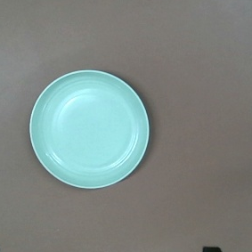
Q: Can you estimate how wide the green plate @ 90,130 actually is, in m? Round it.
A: 0.20 m
